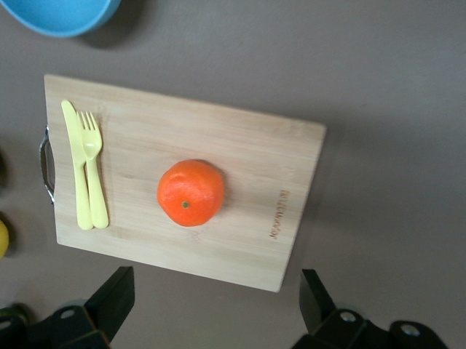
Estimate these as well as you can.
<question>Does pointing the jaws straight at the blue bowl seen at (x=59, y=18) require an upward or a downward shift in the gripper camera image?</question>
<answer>up</answer>
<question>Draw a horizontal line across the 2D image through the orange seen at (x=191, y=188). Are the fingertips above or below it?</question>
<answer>below</answer>
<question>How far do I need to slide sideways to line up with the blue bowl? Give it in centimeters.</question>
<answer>left 17.1</answer>
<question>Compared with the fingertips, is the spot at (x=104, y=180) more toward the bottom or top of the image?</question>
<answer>top</answer>
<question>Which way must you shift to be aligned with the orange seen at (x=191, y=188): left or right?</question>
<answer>left</answer>
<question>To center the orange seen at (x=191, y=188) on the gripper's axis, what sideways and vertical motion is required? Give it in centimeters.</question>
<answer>left 3.6 / up 3.8</answer>
